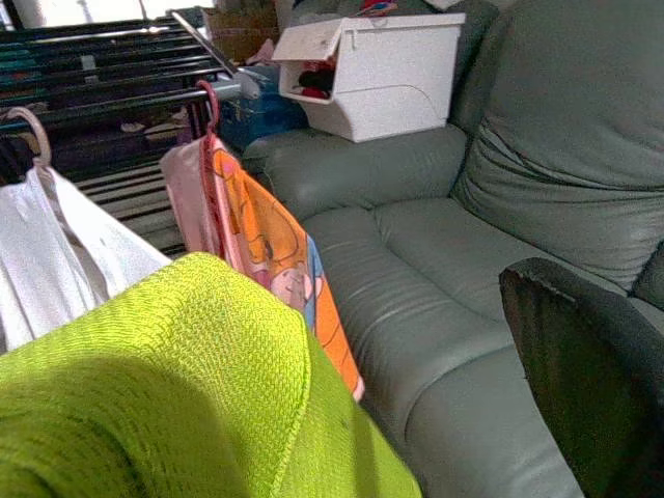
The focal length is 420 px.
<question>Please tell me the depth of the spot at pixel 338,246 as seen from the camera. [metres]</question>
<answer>The depth is 0.944 metres.</answer>
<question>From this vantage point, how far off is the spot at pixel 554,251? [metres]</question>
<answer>Estimated at 0.924 metres.</answer>
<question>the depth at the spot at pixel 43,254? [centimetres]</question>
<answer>58.9 centimetres.</answer>
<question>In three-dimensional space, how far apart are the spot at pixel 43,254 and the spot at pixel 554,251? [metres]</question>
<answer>Somewhere around 0.960 metres.</answer>
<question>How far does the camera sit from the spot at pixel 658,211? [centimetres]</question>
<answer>About 83.7 centimetres.</answer>
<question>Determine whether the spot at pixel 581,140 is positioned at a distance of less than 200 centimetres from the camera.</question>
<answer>yes</answer>
